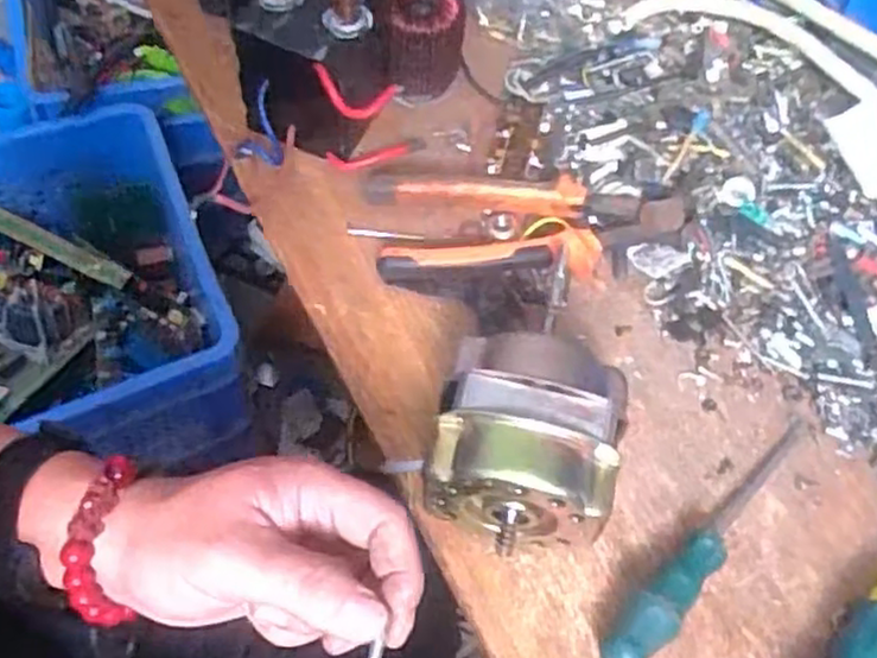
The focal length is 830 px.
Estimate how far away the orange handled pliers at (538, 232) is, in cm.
50.0
